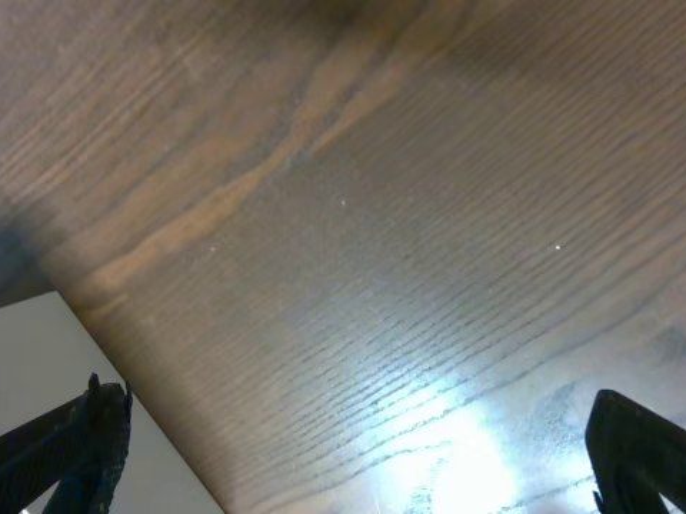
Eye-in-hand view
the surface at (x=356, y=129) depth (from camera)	9.5 inches
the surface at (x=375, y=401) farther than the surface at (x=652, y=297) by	1.5 inches
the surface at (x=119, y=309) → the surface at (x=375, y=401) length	6.5 inches
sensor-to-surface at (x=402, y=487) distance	10.7 inches
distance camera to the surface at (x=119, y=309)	11.2 inches
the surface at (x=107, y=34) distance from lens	10.1 inches
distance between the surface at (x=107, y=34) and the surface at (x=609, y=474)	11.7 inches
